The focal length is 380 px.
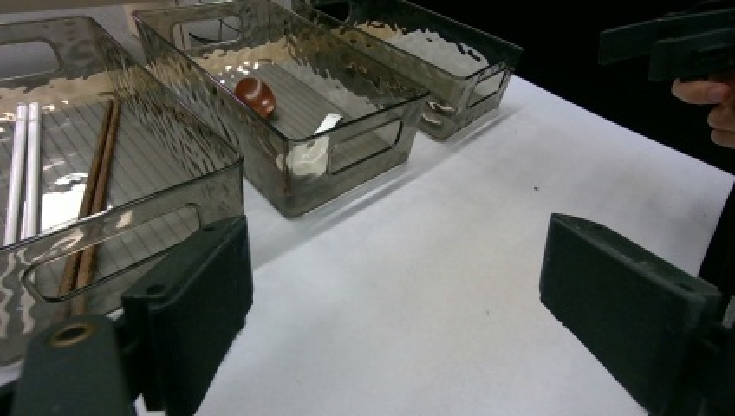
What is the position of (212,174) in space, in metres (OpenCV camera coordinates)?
(-0.088, -0.019, 0.214)

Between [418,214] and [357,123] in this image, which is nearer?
[357,123]

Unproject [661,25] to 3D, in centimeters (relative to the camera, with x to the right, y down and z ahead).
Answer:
(22.1, -13.8, 28.0)

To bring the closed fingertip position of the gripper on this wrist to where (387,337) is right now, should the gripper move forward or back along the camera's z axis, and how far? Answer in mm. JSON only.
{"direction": "forward", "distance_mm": 129}

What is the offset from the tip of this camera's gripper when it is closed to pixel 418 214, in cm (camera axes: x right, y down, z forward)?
(3.5, -0.2, 21.6)

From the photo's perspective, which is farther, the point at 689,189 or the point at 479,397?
the point at 689,189

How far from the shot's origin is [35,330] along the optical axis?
7.53 inches

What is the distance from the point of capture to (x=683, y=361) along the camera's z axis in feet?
0.202

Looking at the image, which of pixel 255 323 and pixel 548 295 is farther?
pixel 255 323

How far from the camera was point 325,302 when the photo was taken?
252mm

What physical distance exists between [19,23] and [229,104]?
0.196 metres

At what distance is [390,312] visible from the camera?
0.255 meters

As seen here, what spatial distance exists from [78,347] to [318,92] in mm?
425

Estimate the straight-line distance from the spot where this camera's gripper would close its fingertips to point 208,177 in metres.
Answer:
0.143

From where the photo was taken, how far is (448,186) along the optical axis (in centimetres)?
36.4

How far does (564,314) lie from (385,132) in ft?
1.025

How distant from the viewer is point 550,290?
9.2 centimetres

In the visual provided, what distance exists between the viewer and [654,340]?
66 mm

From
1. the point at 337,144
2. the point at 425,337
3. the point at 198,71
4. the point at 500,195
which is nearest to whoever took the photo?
the point at 425,337

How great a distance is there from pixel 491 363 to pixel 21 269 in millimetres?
256

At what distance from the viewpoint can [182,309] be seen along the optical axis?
0.211 ft

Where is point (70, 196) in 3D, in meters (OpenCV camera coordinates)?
(-0.223, -0.009, 0.280)

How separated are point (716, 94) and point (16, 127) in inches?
22.32

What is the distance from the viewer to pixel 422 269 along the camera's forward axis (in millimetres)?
286

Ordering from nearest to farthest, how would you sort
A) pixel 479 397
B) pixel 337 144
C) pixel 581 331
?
pixel 581 331 < pixel 479 397 < pixel 337 144

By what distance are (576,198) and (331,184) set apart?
10.05 inches

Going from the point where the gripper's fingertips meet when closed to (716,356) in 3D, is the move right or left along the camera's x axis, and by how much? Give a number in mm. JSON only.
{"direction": "right", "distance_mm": 46}
